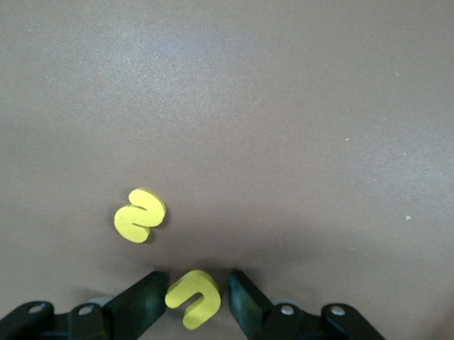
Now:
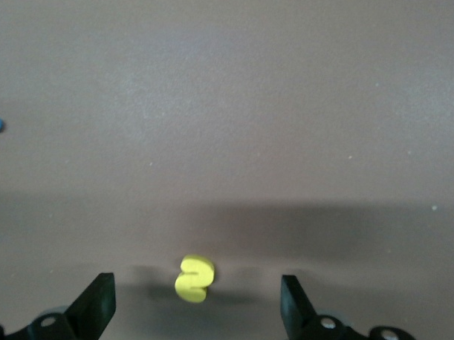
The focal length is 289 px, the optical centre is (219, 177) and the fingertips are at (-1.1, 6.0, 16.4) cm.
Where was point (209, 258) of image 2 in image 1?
[164, 199]
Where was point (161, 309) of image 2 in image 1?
[93, 236]
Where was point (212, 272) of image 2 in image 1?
[163, 213]
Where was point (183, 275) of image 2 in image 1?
[129, 206]
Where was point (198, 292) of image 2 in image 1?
[140, 231]
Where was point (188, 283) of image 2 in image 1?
[131, 217]
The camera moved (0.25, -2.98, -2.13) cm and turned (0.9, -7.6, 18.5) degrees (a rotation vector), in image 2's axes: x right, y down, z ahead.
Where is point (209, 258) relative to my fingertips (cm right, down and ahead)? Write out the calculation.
Same point in image 1: (164, 199)
Lens distortion: small
Without the rotation = (164, 199) rotated by (-0.9, 7.6, -18.5) degrees = (213, 213)
Parallax in y = 213 - 258 = -45 px
Pixels from centre = 213 - 177 = 36 px
Depth = (focal length * move down - pixels from centre * move ahead) / parallax = (289 * (-2.98) - 36 * (-2.13)) / (-45) = (-861.22 - (-76.68)) / (-45) = -784.54 / (-45) = 17.4 cm
Right of the camera = (x - centre x) * depth / focal length = (209 - 219) * 17.4 / 289 = -0.6 cm
Down from the camera = (y - centre y) * depth / focal length = (258 - 177) * 17.4 / 289 = 4.9 cm
From the fingertips = (right, down, depth) - fingertips = (-0.6, 4.9, 17.4) - (-1.1, 6.0, 16.4) = (0.5, -1.1, 1.0) cm
Between the fingers? maybe
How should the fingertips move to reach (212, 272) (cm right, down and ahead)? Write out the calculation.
Same point in image 1: (163, 213)
Lens distortion: small
Without the rotation = (163, 213) rotated by (-0.9, 7.6, -18.5) degrees = (216, 227)
Parallax in y = 227 - 272 = -45 px
Pixels from centre = 227 - 177 = 50 px
Depth = (focal length * move down - pixels from centre * move ahead) / parallax = (289 * (-2.98) - 50 * (-2.13)) / (-45) = (-861.22 - (-106.5)) / (-45) = -754.72 / (-45) = 16.8 cm
Right of the camera = (x - centre x) * depth / focal length = (212 - 219) * 16.8 / 289 = -0.4 cm
Down from the camera = (y - centre y) * depth / focal length = (272 - 177) * 16.8 / 289 = 5.5 cm
From the fingertips = (right, down, depth) - fingertips = (-0.4, 5.5, 16.8) - (-1.1, 6.0, 16.4) = (0.7, -0.5, 0.4) cm
Between the fingers? yes
